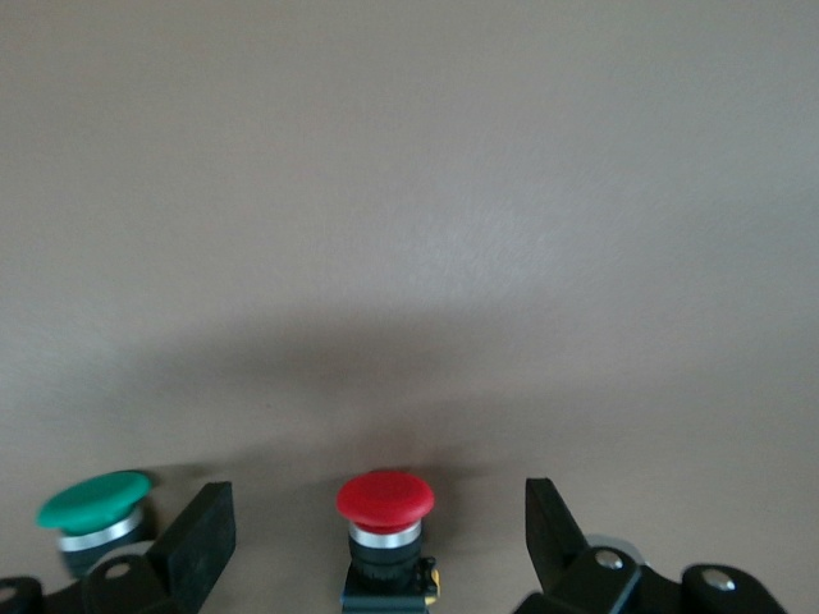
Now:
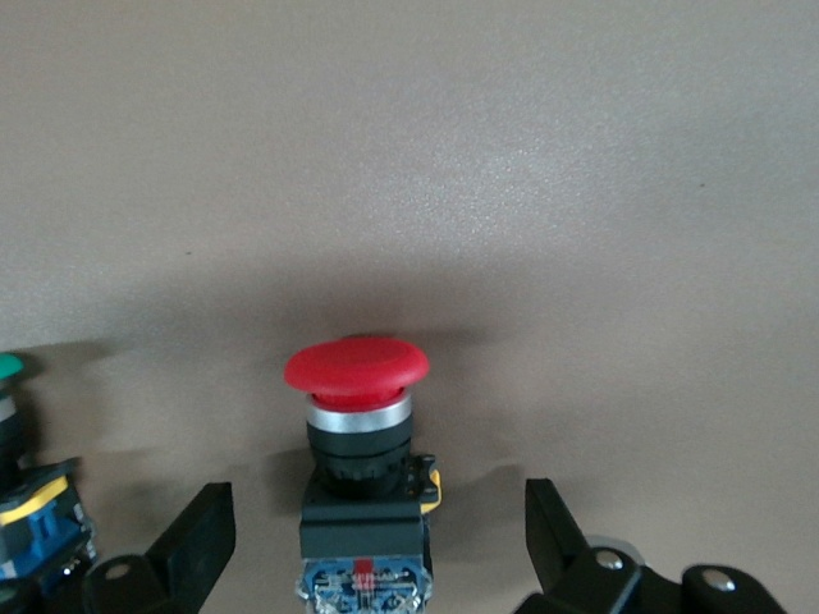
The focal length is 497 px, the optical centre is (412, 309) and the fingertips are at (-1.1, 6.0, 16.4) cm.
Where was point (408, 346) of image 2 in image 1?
[421, 482]
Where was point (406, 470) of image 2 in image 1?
[415, 570]
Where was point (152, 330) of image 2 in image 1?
[239, 458]
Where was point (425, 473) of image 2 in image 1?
[428, 574]
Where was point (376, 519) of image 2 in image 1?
[394, 608]
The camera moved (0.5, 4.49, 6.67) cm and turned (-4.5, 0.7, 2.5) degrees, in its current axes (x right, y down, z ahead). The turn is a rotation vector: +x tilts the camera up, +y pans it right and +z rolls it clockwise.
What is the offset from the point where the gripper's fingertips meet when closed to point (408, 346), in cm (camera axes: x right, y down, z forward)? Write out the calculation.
Same point in image 1: (421, 482)
Lens distortion: small
Corrected for the turn = (421, 482) rotated by (4.5, -0.7, -2.5) degrees = (421, 439)
Shift in y = 439 − 346 = 93 px
Pixels from centre = 439 − 309 = 130 px
Depth = (focal length × move down − pixels from centre × move ahead) ÷ shift = (497 × 4.49 − 130 × 6.67) ÷ 93 = (2231.53 − 867.1) ÷ 93 = 1364.43 ÷ 93 = 14.7 cm
Right of the camera = (x − centre x) × depth ÷ focal length = (408 − 412) × 14.7 ÷ 497 = -0.1 cm
Down from the camera = (y − centre y) × depth ÷ focal length = (346 − 309) × 14.7 ÷ 497 = 1.1 cm
From the fingertips = (right, down, depth) − fingertips = (-0.1, 1.1, 14.7) − (-1.1, 6.0, 16.4) = (1.0, -4.9, -1.7) cm
Between the fingers? no
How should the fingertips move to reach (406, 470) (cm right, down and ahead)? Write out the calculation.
Same point in image 1: (415, 570)
Lens distortion: small
Corrected for the turn = (415, 570) rotated by (4.5, -0.7, -2.5) degrees = (419, 522)
Shift in y = 522 − 470 = 52 px
Pixels from centre = 522 − 309 = 213 px
Depth = (focal length × move down − pixels from centre × move ahead) ÷ shift = (497 × 4.49 − 213 × 6.67) ÷ 52 = (2231.53 − 1420.71) ÷ 52 = 810.82 ÷ 52 = 15.6 cm
Right of the camera = (x − centre x) × depth ÷ focal length = (406 − 412) × 15.6 ÷ 497 = -0.2 cm
Down from the camera = (y − centre y) × depth ÷ focal length = (470 − 309) × 15.6 ÷ 497 = 5.1 cm
From the fingertips = (right, down, depth) − fingertips = (-0.2, 5.1, 15.6) − (-1.1, 6.0, 16.4) = (0.9, -0.9, -0.8) cm
Between the fingers? yes
